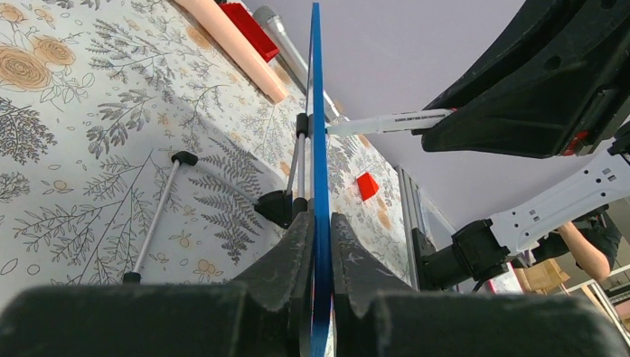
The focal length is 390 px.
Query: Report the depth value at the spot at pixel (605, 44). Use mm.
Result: 176 mm
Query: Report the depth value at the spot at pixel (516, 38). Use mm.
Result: 208 mm
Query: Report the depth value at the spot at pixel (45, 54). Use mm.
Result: 313 mm
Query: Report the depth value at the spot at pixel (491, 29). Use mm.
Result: 732 mm
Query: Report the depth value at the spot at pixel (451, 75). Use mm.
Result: 789 mm
